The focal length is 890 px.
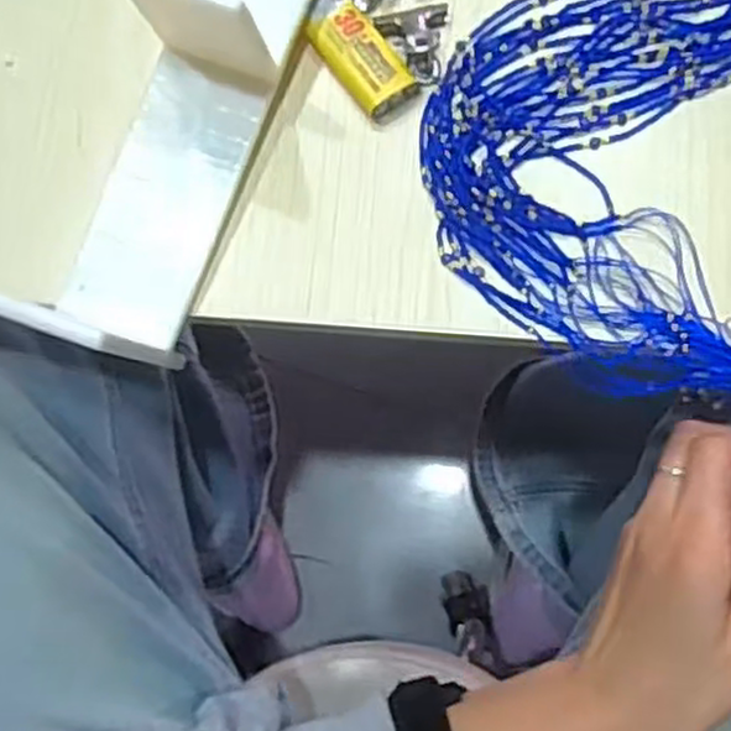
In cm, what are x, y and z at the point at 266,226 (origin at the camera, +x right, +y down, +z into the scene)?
(-3.7, -5.3, 33.6)

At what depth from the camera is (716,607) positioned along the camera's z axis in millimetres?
318

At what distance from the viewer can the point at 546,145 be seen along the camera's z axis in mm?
332

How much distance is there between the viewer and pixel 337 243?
33.5 cm

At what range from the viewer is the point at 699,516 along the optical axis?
12.80 inches

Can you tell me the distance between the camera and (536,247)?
0.326 meters

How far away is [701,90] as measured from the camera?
33.2 centimetres

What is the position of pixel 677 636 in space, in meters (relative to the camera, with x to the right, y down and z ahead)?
(0.111, 0.095, 0.319)

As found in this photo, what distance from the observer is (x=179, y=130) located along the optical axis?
33.2 cm

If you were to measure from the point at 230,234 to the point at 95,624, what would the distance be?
233mm

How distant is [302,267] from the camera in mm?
334

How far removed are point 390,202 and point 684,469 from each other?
0.154 meters

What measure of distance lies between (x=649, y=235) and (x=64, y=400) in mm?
293

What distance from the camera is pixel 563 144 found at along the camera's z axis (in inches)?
13.09

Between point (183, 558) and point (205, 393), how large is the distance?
119 millimetres

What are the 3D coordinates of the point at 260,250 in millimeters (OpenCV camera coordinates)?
(-39, -44, 334)

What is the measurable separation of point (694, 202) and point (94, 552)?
32.9 centimetres

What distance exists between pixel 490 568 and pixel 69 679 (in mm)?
422
